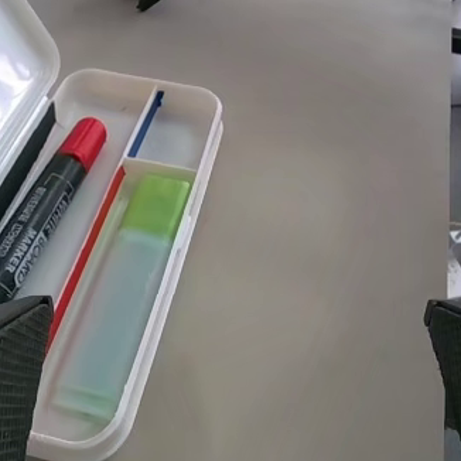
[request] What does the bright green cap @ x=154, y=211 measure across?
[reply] 2.5 cm or so.
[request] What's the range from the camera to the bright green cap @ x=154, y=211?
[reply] I'd estimate 25.4 cm.
